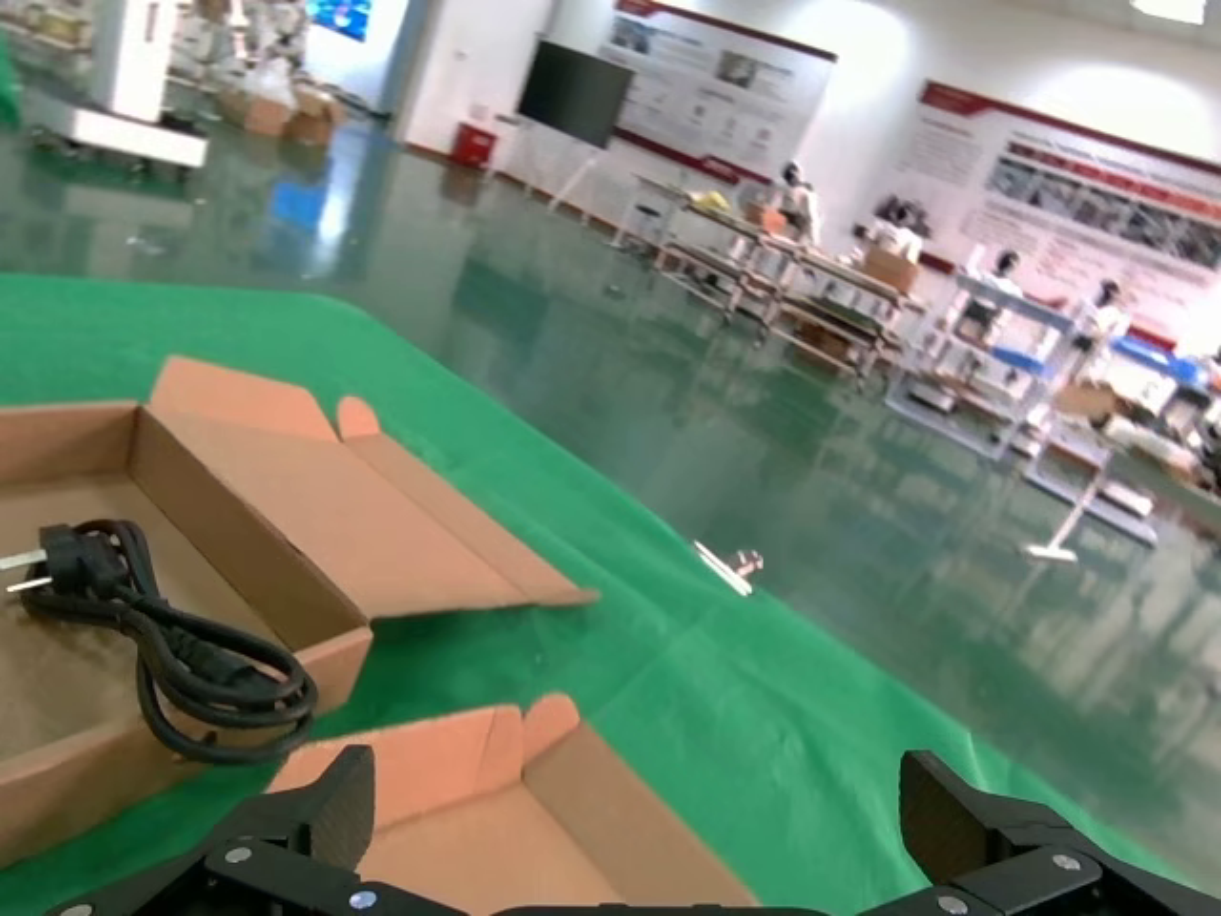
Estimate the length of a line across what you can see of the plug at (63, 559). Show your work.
True size ≈ 3.4 cm
Edge pixels: (62, 592), (65, 526)
Size in the image = sqrt((65 - 62)^2 + (592 - 526)^2) = 66 px
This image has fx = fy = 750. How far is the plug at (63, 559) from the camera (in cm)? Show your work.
Depth = focal length * true size / size in the image = 750 * 3.4 / 66 = 38.6 cm
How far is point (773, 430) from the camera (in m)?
3.536
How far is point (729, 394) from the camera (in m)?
3.782
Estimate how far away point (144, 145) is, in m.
3.560
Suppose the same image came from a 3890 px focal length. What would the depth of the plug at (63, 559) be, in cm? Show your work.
Depth = focal length * true size / size in the image = 3890 * 3.4 / 66 = 200.4 cm
